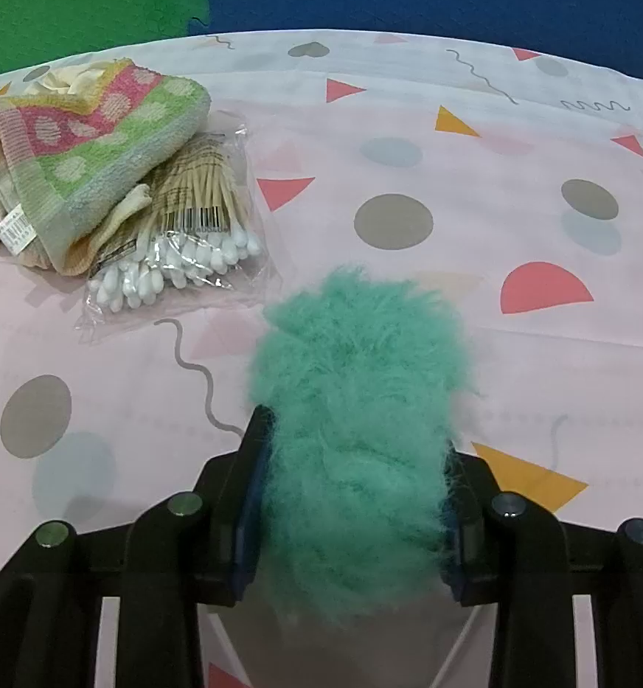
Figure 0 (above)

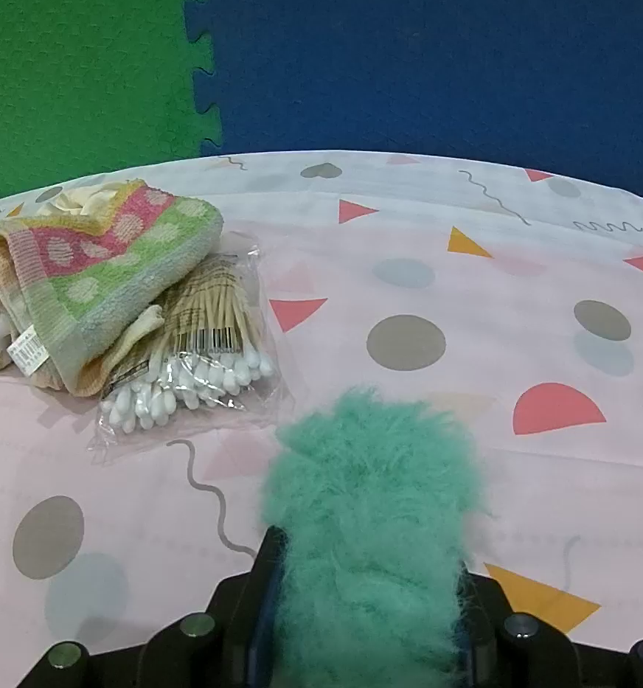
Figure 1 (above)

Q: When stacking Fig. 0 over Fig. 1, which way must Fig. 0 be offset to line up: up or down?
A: down
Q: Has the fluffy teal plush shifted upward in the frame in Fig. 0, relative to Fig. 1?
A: yes
